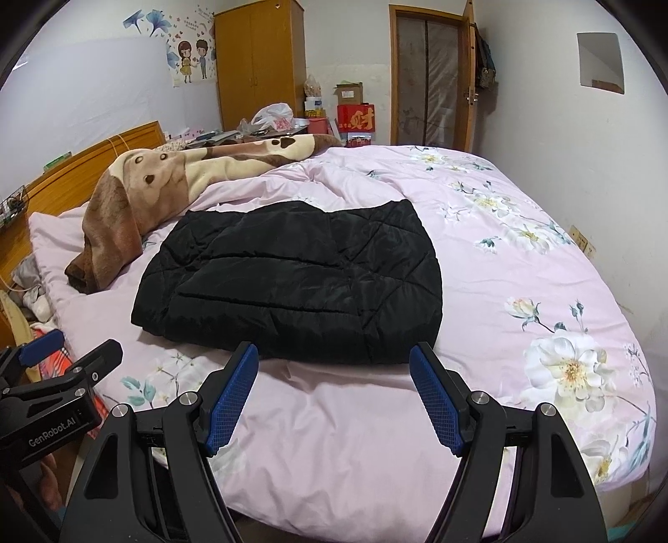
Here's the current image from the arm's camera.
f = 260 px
* **additional distance the point at (x=518, y=161) beyond the point at (x=221, y=235) (cm):** 111.5
* **jacket pixel:** (x=301, y=284)
